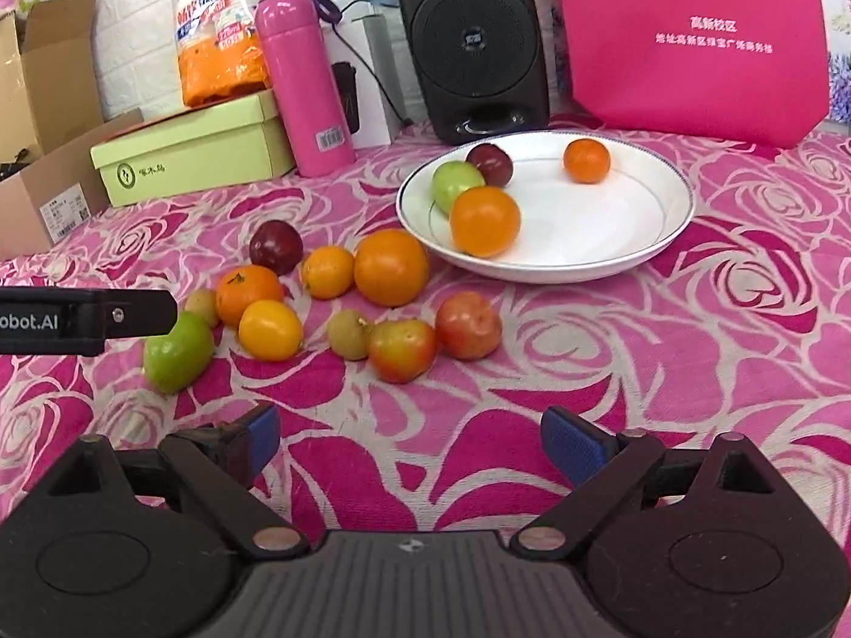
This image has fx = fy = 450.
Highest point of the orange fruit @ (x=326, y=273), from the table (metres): 0.02
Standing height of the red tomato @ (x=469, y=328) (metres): 0.02
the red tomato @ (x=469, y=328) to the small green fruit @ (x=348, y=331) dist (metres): 0.06
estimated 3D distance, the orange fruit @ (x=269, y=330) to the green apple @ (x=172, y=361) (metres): 0.06
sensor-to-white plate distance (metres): 0.28
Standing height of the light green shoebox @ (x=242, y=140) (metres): 0.08
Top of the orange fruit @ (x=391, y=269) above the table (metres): 0.03
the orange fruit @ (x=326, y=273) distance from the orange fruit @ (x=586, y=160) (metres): 0.21
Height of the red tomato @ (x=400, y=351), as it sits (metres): 0.02
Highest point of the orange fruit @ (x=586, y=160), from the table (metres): 0.03
